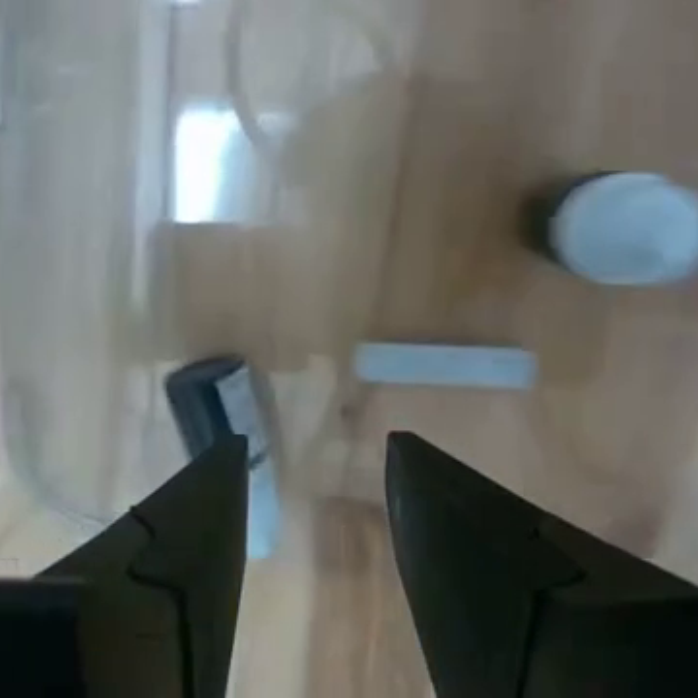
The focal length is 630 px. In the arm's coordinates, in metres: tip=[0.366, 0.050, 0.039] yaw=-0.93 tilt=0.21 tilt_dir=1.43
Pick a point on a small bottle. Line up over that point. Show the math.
Small bottle: at (223, 406)
Where the gripper would land: (335, 397)
Offset right in the picture ≈ -0.024 m
Offset up in the picture ≈ 0.001 m
Picture right, in the arm's axes = (cos(yaw), sin(yaw)) = (cos(-0.93), sin(-0.93)) = (0.598, -0.802)
Picture up, in the arm's axes = (-sin(yaw), cos(yaw)) = (0.802, 0.598)
Move = offset right × picture right + offset up × picture up = -0.024 × (0.598, -0.802) + 0.001 × (0.802, 0.598) = (-0.014, 0.020) m
Target = tip + move = (0.366, 0.050) + (-0.014, 0.020) = (0.352, 0.070) m
Distance to move = √((-0.014)² + 0.020²) = 0.024 m
Already lined up (within 0.02 m)? 0.024 ≥ 0.02, so no
